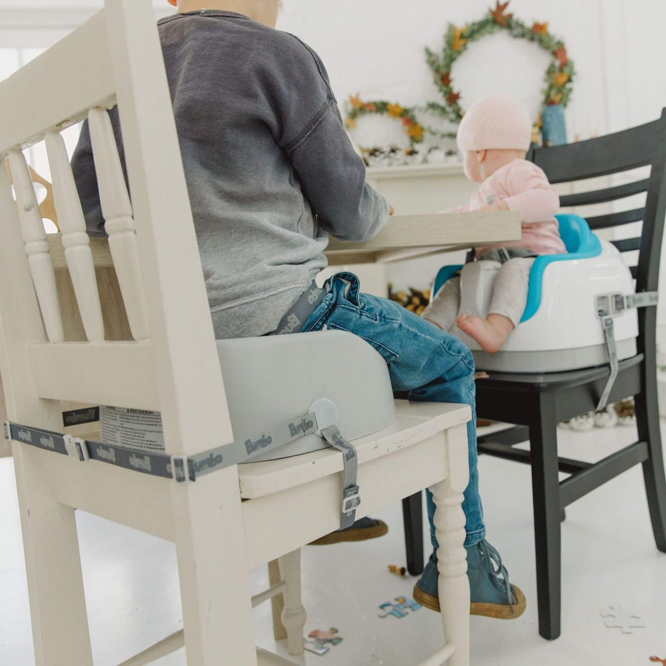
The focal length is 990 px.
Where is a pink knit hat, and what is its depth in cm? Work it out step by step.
Pixel: (495, 125)
Opposite edges: (457, 131), (529, 120)
Apparent size = sqrt((529 - 457)^2 + (131 - 120)^2) = 73 px
Physical size ≈ 15.0 cm
Depth = focal length * physical size / apparent size = 990 * 15.0 / 73 = 203.4 cm
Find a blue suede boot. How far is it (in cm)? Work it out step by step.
Pixel: (481, 585)
Opposite edges: (421, 576), (523, 595)
Apparent size = sqrt((523 - 421)^2 + (595 - 576)^2) = 104 px
Physical size ≈ 16.4 cm
Depth = focal length * physical size / apparent size = 990 * 16.4 / 104 = 156.1 cm
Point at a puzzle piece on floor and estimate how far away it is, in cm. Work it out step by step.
Pixel: (621, 619)
Opposite edges: (600, 613), (645, 626)
Apparent size = sqrt((645 - 600)^2 + (626 - 613)^2) = 47 px
Physical size ≈ 8.1 cm
Depth = focal length * physical size / apparent size = 990 * 8.1 / 47 = 170.6 cm
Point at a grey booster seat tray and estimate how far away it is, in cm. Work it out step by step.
Pixel: (281, 390)
Opposite edges: (100, 422), (387, 372)
Apparent size = sqrt((387 - 100)^2 + (422 - 372)^2) = 291 px
Physical size ≈ 37.1 cm
Depth = focal length * physical size / apparent size = 990 * 37.1 / 291 = 126.2 cm
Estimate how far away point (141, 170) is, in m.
1.118
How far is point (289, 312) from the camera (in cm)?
134.2
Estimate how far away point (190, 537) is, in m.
1.136
